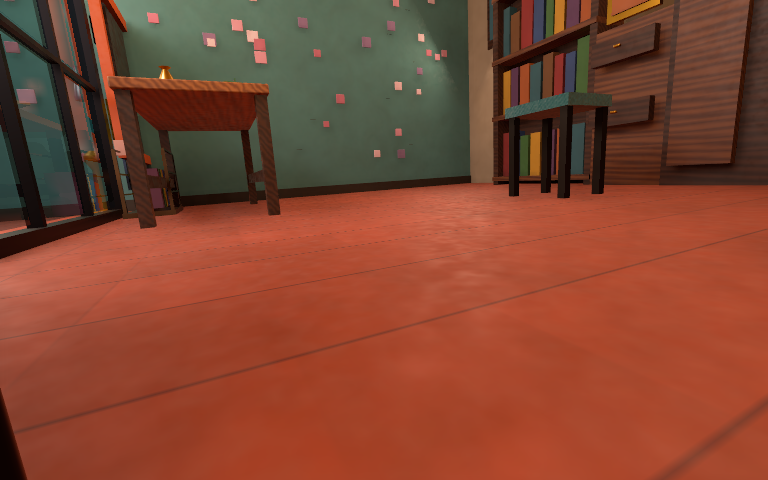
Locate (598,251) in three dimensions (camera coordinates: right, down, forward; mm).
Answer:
(515, 28, 828)

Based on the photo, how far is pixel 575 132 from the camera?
11.350 ft

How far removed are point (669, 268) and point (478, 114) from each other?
5.060m

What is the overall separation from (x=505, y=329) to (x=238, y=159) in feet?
13.973

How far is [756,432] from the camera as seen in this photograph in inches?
10.43

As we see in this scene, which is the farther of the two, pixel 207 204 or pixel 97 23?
pixel 207 204

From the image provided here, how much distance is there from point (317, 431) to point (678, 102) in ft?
10.633

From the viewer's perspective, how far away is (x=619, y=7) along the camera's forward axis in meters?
2.827

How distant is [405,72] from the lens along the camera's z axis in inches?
191.75

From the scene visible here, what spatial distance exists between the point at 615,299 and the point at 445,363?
0.329 metres

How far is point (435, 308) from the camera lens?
1.788 ft

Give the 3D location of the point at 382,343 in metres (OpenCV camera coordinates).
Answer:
(-0.002, 0.133, 0.442)

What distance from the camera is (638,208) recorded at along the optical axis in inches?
59.38

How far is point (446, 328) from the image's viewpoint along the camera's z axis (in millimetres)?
473

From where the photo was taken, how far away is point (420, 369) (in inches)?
14.90

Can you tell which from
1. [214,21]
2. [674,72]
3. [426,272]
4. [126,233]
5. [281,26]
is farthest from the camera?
[281,26]

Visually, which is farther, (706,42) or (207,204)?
(207,204)

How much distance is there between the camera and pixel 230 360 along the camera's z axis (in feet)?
1.390

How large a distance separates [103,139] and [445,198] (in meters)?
2.762

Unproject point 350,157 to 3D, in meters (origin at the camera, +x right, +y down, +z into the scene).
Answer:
(-0.456, -1.124, 4.703)

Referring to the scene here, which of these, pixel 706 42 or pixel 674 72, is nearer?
pixel 706 42

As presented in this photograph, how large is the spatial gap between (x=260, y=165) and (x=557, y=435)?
4.418 metres

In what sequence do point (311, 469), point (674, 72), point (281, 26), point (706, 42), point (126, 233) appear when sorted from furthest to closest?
point (281, 26) → point (674, 72) → point (706, 42) → point (126, 233) → point (311, 469)
